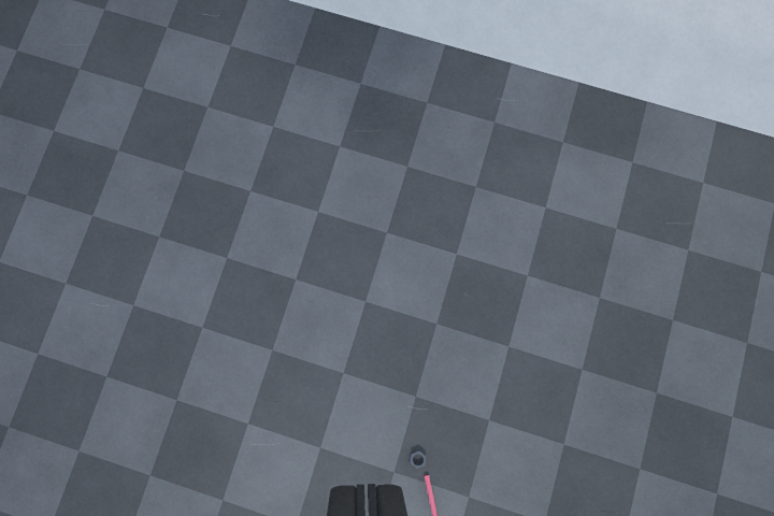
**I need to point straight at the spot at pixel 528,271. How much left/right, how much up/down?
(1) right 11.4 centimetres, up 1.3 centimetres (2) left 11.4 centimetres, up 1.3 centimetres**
1

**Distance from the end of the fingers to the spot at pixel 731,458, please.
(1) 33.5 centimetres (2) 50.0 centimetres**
1

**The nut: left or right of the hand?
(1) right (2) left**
1

